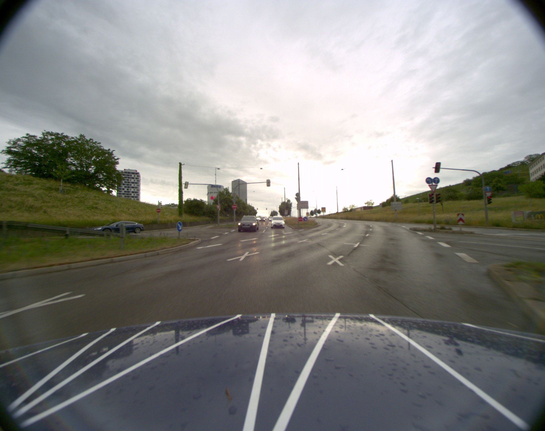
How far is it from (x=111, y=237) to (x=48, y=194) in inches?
930

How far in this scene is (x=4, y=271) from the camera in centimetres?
551

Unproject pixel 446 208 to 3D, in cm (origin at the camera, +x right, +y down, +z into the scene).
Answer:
(4340, -220, 4811)

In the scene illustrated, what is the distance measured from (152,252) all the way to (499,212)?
49.4 meters

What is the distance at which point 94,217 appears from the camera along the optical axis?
70.7 ft

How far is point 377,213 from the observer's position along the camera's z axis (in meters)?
65.8

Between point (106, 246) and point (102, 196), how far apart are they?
96.0 ft

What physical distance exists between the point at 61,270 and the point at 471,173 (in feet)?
101

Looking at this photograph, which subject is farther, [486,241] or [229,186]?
[229,186]

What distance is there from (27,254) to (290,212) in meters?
70.6

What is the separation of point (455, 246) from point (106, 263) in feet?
51.7

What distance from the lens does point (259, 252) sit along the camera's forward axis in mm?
8968

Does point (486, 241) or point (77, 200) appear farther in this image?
point (77, 200)

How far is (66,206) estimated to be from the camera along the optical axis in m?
22.0

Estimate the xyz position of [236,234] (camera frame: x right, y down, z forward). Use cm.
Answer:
(-337, 151, 1757)

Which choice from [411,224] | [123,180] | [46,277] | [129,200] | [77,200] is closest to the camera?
[46,277]

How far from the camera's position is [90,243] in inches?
345

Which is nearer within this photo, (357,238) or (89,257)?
(89,257)

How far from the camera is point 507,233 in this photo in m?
17.0

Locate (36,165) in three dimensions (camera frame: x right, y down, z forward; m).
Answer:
(-38.02, -8.33, 30.68)

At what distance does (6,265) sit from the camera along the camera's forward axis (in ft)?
19.1

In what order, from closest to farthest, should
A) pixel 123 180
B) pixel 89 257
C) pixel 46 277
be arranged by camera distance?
pixel 46 277 → pixel 89 257 → pixel 123 180

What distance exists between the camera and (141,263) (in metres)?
7.12
